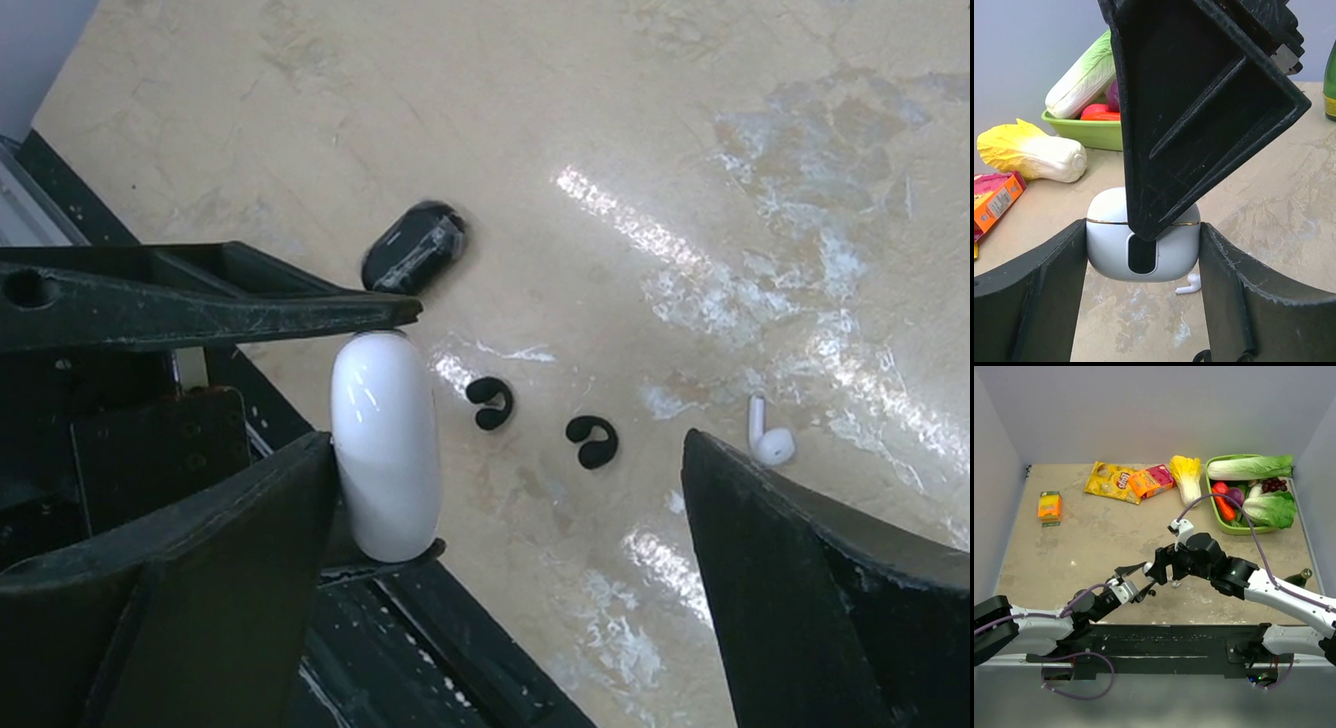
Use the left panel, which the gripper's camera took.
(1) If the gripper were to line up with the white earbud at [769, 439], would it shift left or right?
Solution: The answer is right.
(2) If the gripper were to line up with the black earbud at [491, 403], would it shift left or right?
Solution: The answer is left.
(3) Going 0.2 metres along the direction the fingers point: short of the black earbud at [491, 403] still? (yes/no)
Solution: no
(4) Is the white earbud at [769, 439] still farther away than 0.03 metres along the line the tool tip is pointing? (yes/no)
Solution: yes
